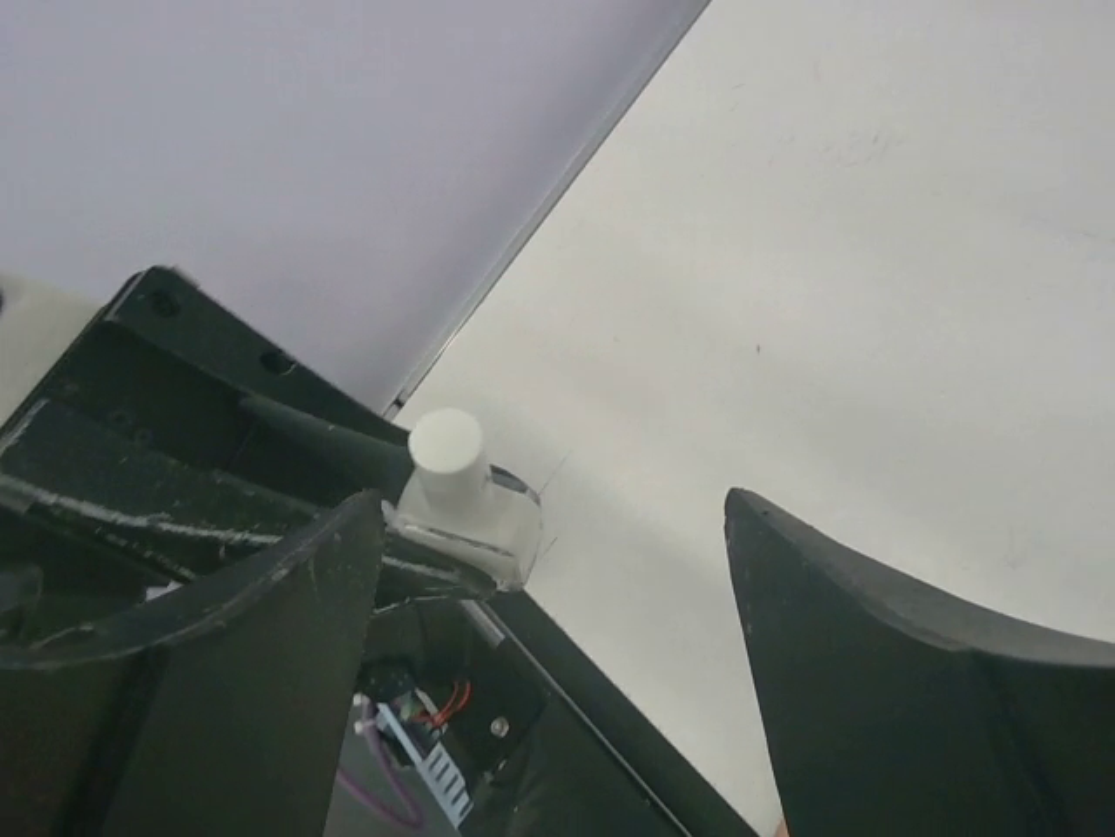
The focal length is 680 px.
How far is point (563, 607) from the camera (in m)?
0.54
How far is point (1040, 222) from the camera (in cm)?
46.7
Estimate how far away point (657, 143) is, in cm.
67.7
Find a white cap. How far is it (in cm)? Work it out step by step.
Pixel: (446, 436)
Edge pixels: (439, 409), (459, 510)
Size in the image = √((459 - 439)² + (510 - 409)²) = 103 px
Actual size ≈ 2.5 cm
Distance = focal length × actual size / size in the image = 680 × 2.5 / 103 = 16.5 cm
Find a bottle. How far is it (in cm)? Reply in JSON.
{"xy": [478, 515], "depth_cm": 16.7}
